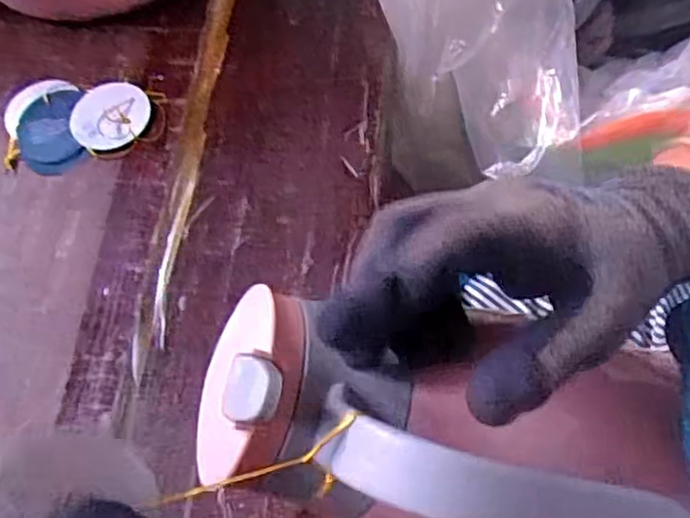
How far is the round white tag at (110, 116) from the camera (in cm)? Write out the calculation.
Edges: (70, 116), (151, 115)
Real size ≈ 5.5 cm
Apparent size = √((151 − 70)² + (116 − 115)²) = 81 px
Focal length ≈ 680 px
Distance = focal length × real size ÷ apparent size = 680 × 5.5 ÷ 81 = 46.2 cm
